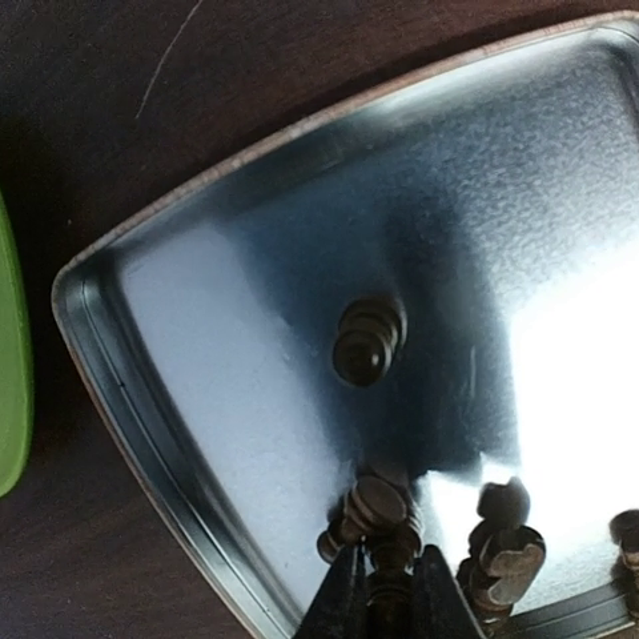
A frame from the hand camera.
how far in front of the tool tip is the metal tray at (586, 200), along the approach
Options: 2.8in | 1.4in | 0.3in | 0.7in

1.4in

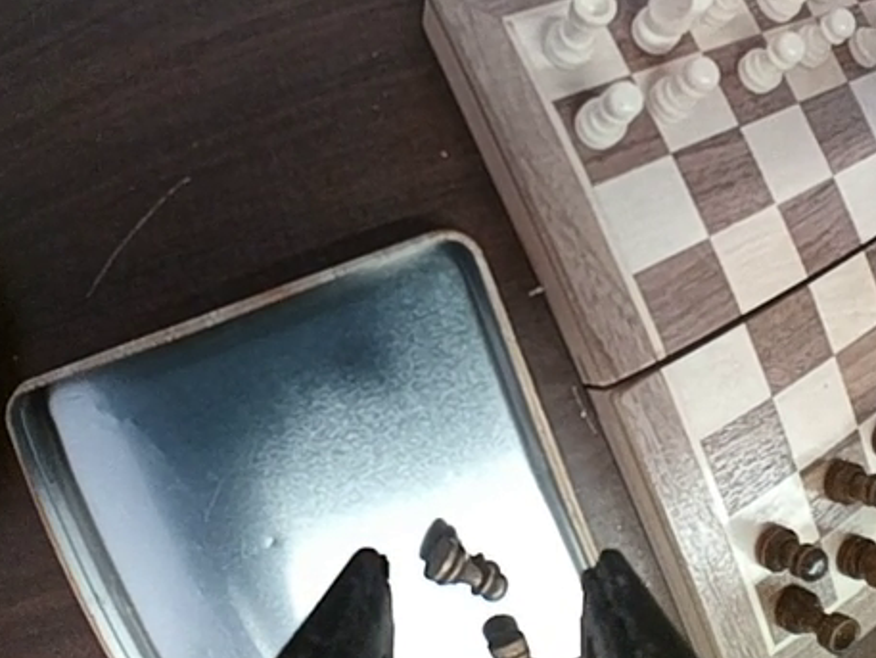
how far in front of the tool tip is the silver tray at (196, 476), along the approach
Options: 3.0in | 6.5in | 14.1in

3.0in

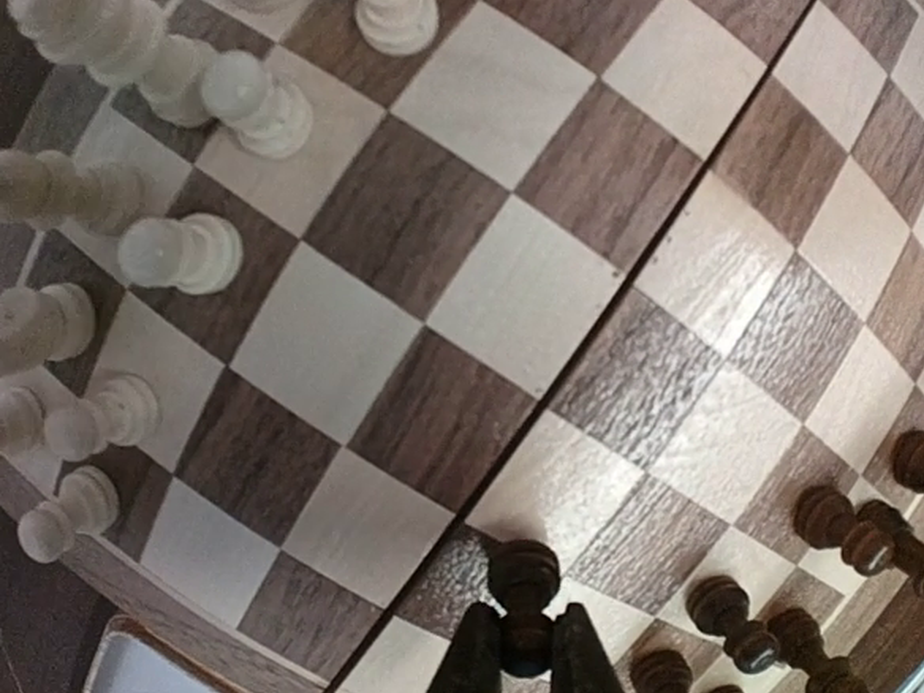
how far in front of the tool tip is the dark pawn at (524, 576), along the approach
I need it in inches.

0.3in.

